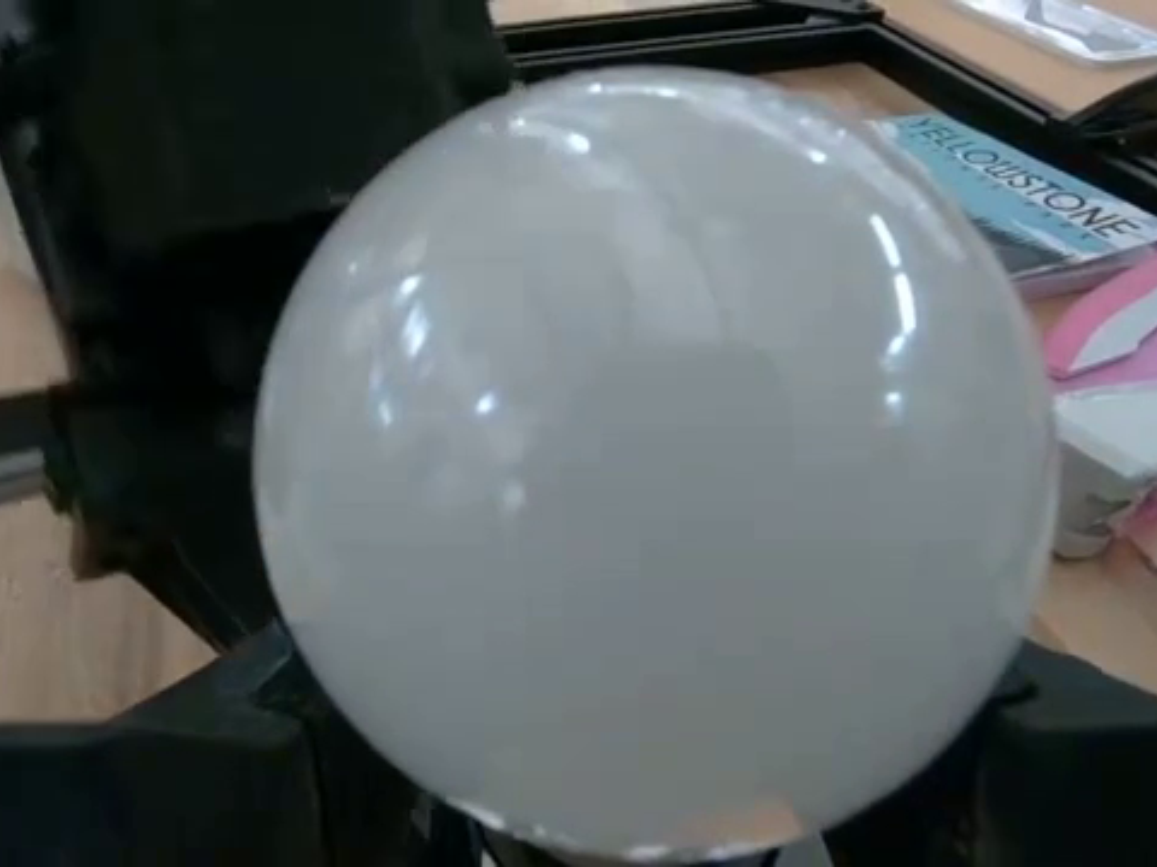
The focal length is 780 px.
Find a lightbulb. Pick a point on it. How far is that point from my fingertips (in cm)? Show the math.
Where the fingertips would meet: pixel (599, 563), depth ≈ 10.9 cm
Lightbulb: pixel (659, 509), depth ≈ 5.8 cm
Forward = object depth - fingertip depth = 5.8 - 10.9 = -5.1 cm
Right of the fingertips ≈ -0.1 cm
Down from the fingertips ≈ -1.3 cm
Straight-line distance = √(forward² + right² + down²) = √((-5.1)² + (-0.1)² + (-1.3)²) = 5.3 cm
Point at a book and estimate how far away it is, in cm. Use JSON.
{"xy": [1066, 232], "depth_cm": 30.7}
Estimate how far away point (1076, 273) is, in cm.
29.3
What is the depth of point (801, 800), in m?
0.061
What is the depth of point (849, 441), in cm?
5.8
